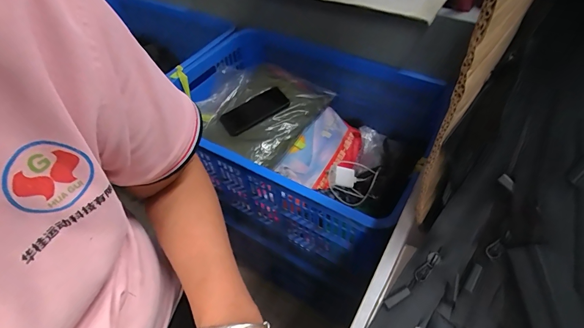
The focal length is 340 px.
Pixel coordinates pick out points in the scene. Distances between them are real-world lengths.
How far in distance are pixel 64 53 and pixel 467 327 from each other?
13.61 inches

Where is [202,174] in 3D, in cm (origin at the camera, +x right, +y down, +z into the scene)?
(-10.6, 1.3, 40.1)

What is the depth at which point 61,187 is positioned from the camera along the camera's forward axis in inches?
8.29

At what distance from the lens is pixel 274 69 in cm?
92.3

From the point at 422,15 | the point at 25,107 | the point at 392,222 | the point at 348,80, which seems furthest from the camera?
the point at 348,80

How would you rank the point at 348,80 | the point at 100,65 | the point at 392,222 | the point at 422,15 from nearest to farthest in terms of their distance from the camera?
1. the point at 100,65
2. the point at 392,222
3. the point at 422,15
4. the point at 348,80

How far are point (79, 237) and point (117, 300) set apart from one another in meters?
0.080

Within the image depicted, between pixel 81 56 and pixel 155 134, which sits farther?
pixel 155 134

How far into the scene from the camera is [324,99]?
0.869m

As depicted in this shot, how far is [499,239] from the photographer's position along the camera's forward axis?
273 millimetres

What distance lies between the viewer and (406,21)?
0.637 meters

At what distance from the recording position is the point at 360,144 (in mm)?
891

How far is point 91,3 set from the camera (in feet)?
0.701

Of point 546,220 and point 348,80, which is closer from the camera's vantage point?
point 546,220

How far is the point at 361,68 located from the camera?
816 mm

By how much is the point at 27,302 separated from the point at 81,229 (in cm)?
4.9

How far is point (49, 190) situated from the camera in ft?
0.669

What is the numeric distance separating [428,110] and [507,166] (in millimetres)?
557

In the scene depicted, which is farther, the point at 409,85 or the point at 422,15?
the point at 409,85

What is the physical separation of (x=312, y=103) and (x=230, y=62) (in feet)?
0.899

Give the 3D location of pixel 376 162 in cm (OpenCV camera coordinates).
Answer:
(21.9, -0.3, 87.9)

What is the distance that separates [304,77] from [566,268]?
29.47 inches

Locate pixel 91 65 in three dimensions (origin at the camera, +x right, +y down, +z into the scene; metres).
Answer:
(-0.123, -0.060, 0.206)
